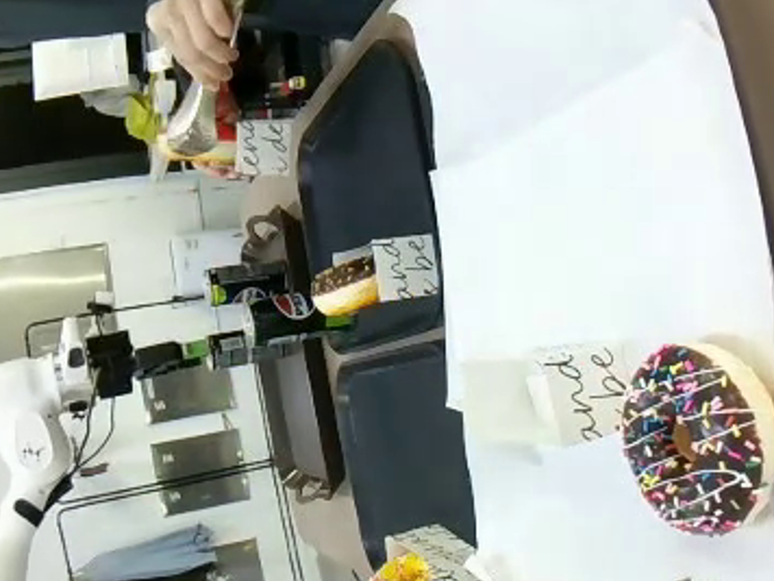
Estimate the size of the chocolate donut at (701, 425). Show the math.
Actual size ≈ 9.1 cm
Edge pixels: (664, 346), (740, 524)
Apparent size = sqrt((740 - 664)^2 + (524 - 346)^2) = 194 px
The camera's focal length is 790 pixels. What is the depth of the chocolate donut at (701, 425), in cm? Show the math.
Distance from the camera = focal length * actual size / apparent size = 790 * 9.1 / 194 = 37.1 cm
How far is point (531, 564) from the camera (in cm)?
52.1
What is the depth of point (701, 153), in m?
0.343
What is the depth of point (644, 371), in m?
0.374
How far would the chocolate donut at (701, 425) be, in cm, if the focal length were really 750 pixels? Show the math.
Distance from the camera = focal length * actual size / apparent size = 750 * 9.1 / 194 = 35.2 cm
